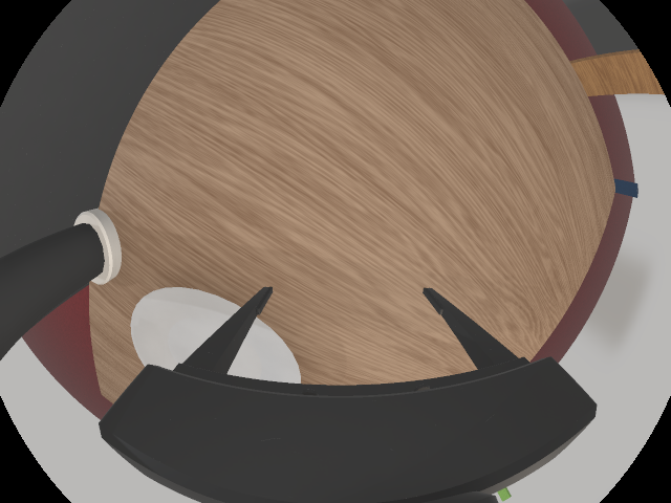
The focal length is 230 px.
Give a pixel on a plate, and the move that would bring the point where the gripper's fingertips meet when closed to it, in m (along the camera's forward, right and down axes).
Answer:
(192, 322), offset (0.055, -0.168, 0.051)

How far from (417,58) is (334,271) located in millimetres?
233

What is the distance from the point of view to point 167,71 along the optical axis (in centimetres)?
12.9

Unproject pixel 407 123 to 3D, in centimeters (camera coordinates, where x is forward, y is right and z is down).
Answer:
(17.8, 6.6, -11.8)

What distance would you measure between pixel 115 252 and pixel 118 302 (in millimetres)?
80

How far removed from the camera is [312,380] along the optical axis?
0.258 meters

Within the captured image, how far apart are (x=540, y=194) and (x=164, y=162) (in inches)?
17.77

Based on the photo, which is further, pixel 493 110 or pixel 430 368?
pixel 430 368

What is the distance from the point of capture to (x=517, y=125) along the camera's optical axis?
0.609 feet

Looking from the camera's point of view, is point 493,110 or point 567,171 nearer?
point 493,110

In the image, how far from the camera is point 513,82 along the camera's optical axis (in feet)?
0.547

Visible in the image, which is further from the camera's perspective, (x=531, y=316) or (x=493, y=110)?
(x=531, y=316)

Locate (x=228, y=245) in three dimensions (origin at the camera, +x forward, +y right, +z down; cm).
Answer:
(19.4, -9.9, -0.5)

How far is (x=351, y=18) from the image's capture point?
0.137m

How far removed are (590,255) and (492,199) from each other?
0.428 meters

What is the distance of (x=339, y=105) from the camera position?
0.168 meters

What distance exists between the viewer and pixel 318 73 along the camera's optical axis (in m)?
0.156

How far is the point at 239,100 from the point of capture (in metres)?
0.155
